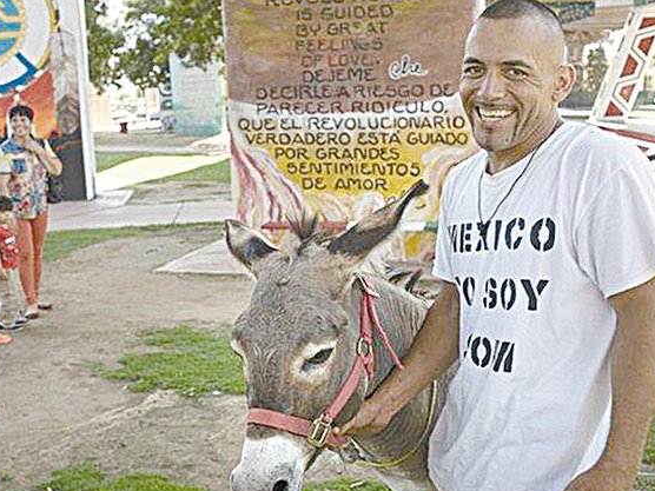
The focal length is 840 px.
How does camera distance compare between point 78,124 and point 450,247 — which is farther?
point 78,124

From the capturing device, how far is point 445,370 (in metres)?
2.40

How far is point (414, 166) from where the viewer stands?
9.50 metres

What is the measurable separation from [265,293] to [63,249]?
10920mm

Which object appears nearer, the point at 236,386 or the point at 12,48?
the point at 236,386

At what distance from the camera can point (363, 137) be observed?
31.5 feet

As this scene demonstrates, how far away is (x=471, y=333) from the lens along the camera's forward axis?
6.93ft

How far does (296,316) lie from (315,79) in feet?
25.6

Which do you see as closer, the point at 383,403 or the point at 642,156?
the point at 642,156

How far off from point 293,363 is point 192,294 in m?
7.54

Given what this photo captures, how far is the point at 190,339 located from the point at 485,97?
20.2 feet

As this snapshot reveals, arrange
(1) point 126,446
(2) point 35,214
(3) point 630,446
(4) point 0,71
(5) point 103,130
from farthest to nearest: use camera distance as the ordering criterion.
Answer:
(5) point 103,130
(4) point 0,71
(2) point 35,214
(1) point 126,446
(3) point 630,446

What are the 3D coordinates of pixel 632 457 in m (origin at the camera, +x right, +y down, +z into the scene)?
(0.64, 0.45, 1.77)

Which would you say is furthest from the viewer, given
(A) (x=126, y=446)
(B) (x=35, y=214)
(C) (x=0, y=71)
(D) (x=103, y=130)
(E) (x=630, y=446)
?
(D) (x=103, y=130)

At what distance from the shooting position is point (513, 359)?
6.48 ft

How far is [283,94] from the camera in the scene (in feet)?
32.2

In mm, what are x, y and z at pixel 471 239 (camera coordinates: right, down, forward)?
(365, -15, 2125)

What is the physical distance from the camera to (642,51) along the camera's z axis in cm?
1819

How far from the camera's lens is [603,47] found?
142 feet

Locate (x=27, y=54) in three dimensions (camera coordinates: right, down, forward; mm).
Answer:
(-5653, -3598, 16004)

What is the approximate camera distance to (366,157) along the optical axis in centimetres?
966

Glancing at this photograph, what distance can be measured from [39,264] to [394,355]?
704cm

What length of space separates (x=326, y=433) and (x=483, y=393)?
1.35 ft
